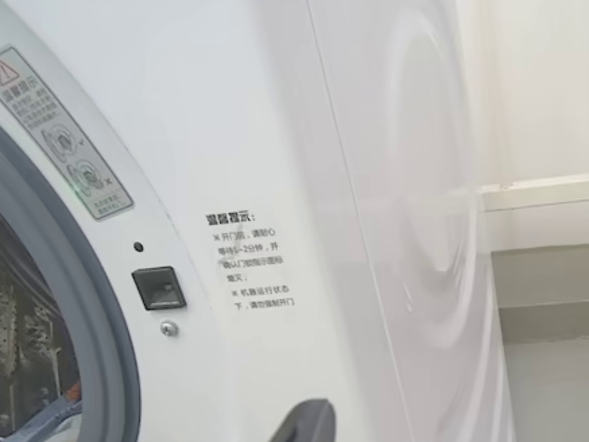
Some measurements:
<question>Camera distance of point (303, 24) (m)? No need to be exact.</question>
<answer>0.28 meters</answer>
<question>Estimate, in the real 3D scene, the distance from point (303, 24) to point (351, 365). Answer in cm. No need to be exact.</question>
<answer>14 centimeters</answer>
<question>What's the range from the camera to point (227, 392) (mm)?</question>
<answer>338 millimeters</answer>
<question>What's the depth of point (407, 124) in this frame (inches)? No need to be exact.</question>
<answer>16 inches</answer>
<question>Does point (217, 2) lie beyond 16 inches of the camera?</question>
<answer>no</answer>
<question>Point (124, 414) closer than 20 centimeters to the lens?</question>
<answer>no</answer>
